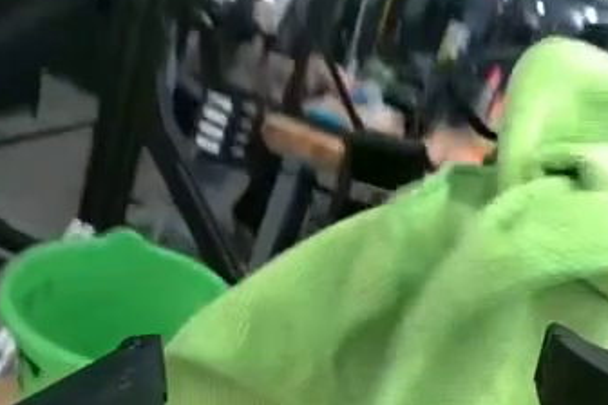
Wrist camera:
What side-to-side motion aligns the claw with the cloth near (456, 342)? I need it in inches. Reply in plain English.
The left-right offset of the cloth near (456, 342) with respect to the end effector is 1.1 inches right.

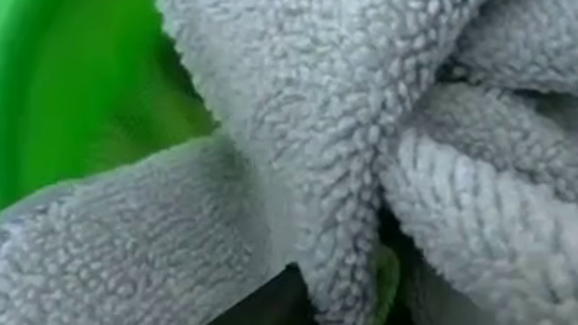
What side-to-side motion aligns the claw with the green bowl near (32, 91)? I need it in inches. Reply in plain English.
The left-right offset of the green bowl near (32, 91) with respect to the end effector is 3.2 inches left.

